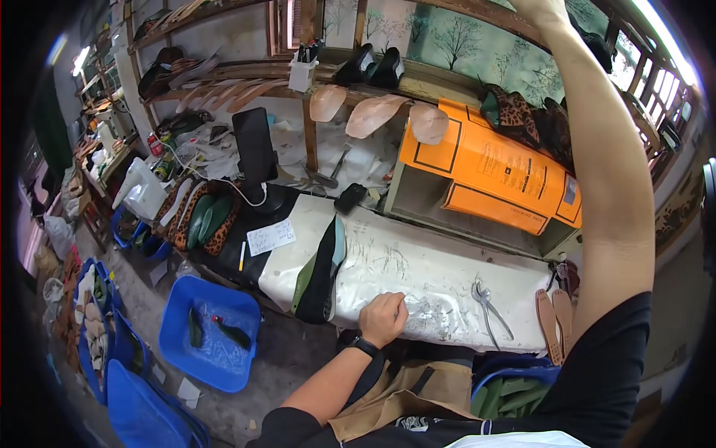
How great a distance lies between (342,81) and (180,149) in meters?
0.744

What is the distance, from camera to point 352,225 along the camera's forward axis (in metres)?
0.614

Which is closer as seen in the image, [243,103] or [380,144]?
[243,103]

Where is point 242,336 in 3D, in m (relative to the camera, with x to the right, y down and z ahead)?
(-0.672, 0.628, 0.972)

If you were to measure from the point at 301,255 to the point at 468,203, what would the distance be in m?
0.412

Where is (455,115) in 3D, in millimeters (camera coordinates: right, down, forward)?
(186, -220, 434)

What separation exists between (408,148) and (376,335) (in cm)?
37.8

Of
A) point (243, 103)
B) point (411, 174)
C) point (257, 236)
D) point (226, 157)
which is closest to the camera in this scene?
point (243, 103)

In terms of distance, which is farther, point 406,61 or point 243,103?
point 406,61

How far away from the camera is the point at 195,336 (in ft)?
2.883

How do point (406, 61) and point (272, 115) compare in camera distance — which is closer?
point (406, 61)

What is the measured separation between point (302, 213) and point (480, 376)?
0.811m

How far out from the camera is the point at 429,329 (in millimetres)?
468

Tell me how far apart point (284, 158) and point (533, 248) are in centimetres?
89.5

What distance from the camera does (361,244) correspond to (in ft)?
1.919

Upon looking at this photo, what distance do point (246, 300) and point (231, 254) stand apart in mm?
656

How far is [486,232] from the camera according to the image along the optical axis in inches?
25.00

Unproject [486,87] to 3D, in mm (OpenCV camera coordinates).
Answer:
(323, -357, 495)

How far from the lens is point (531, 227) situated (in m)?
0.446

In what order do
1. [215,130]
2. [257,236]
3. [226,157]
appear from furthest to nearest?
[215,130], [226,157], [257,236]

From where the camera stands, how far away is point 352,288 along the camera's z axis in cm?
51.4

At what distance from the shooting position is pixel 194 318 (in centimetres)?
92.8

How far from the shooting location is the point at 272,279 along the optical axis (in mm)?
494
